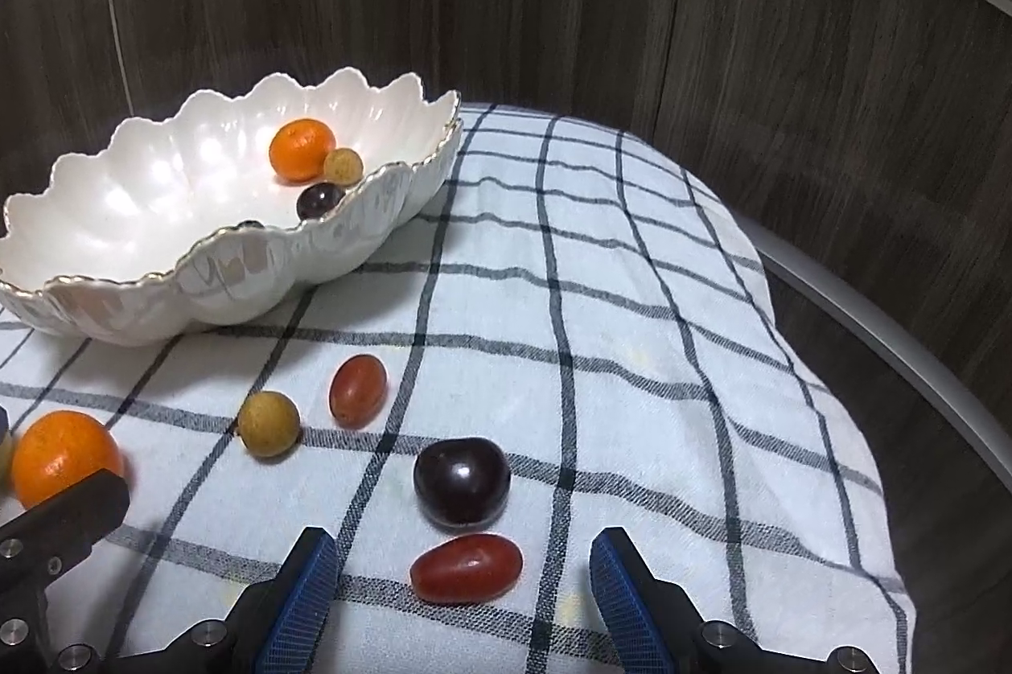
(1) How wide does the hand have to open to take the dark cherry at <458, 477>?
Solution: 2.8 centimetres
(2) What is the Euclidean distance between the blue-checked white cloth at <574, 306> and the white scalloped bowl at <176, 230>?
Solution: 24.8 centimetres
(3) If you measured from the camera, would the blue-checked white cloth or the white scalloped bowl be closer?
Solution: The blue-checked white cloth
